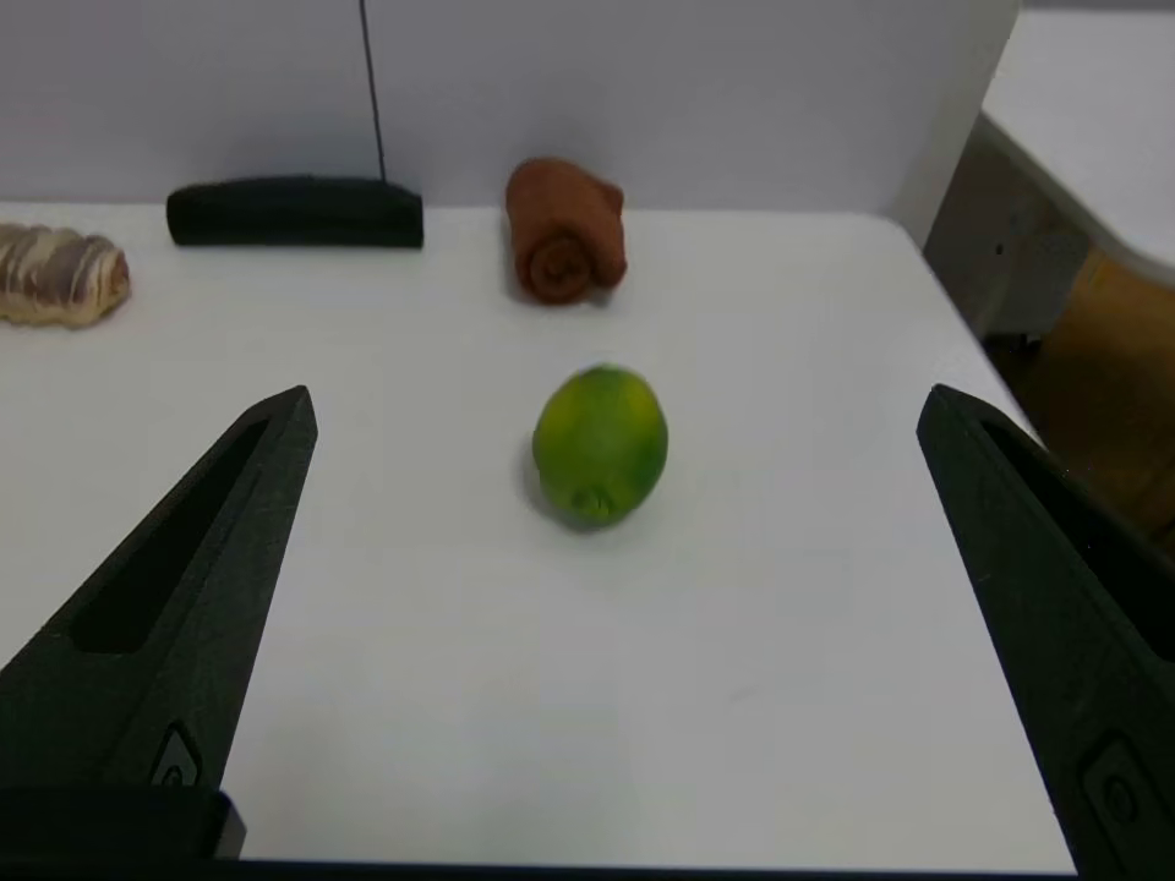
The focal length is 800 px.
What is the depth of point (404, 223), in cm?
56.7
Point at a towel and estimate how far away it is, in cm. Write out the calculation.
Location: (567, 230)
Endpoints: (509, 232), (623, 228)
Span in the image = √((623 - 509)² + (232 - 228)²) = 114 px
Real span ≈ 7.3 cm
Distance = focal length · real span / span in the image = 800 · 7.3 / 114 = 51.2 cm
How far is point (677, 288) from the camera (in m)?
0.555
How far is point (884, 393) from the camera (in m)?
0.480
